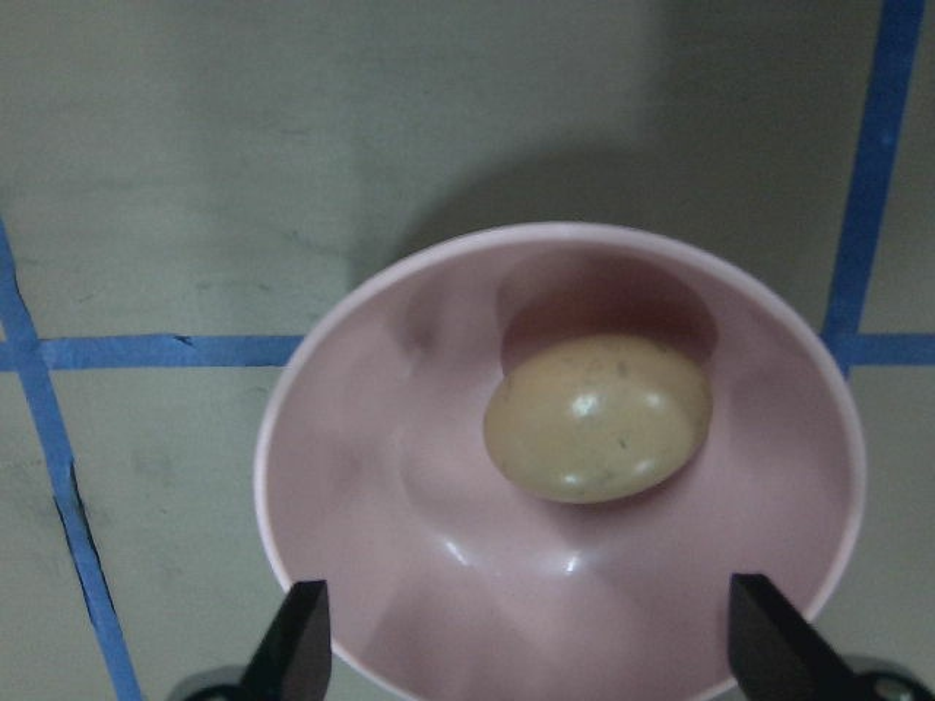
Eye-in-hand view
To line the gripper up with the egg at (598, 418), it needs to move 1.9 cm to the right.
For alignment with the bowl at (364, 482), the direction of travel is left.
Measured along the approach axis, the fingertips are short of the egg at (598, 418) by 1.2 cm.
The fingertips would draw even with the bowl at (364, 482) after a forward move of 3.6 cm.
